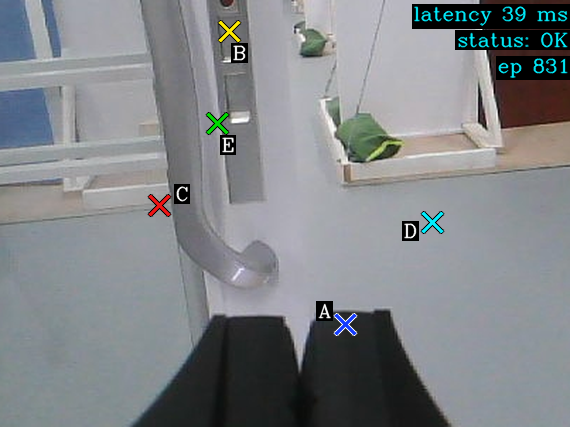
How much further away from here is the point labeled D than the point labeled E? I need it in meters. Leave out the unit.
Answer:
2.010
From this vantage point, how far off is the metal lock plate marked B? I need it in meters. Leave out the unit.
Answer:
0.486
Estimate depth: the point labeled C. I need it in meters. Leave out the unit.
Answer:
0.529
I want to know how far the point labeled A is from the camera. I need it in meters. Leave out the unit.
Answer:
0.108
